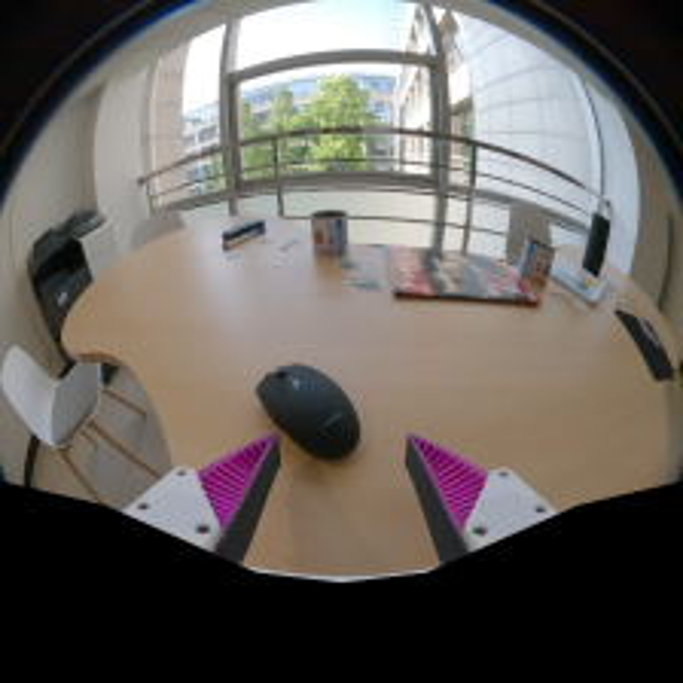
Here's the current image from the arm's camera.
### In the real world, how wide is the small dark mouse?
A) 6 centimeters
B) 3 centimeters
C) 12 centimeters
A)

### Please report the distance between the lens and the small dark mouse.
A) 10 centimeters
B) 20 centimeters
B)

